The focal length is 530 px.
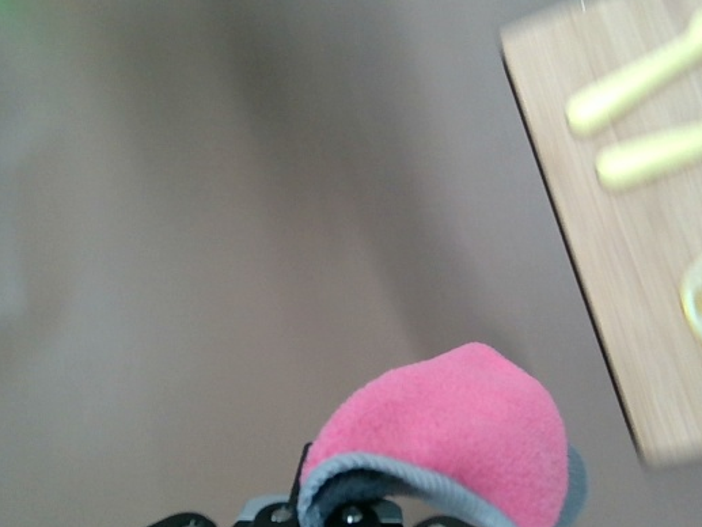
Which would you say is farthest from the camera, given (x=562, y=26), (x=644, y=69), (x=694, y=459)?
(x=562, y=26)

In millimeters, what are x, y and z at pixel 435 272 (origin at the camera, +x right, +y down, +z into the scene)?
(66, 7, 413)

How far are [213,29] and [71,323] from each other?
32.6 cm

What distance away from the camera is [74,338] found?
1.729ft

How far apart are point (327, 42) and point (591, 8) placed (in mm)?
219

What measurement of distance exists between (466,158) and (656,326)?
186 mm

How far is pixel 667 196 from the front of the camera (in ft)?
1.16

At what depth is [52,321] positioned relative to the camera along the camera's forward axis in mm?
540

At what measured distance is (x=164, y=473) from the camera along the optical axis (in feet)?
1.53

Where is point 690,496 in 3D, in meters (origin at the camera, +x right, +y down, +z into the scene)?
(0.224, 0.153, 0.330)

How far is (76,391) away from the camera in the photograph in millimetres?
515

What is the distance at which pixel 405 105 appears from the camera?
1.456ft

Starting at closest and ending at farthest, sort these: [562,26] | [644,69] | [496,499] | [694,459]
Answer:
[496,499] < [694,459] < [644,69] < [562,26]

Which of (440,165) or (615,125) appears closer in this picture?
(615,125)

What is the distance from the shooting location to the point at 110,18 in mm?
580

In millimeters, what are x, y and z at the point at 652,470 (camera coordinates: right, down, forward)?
(203, 139, 340)

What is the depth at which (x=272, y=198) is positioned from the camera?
0.47 m

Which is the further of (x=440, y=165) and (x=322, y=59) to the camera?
(x=322, y=59)

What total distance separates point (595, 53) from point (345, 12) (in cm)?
21.8

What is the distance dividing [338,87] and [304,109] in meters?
0.04

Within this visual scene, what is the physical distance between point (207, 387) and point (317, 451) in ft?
1.18

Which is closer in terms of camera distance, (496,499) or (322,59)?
(496,499)

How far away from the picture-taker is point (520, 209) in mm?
398
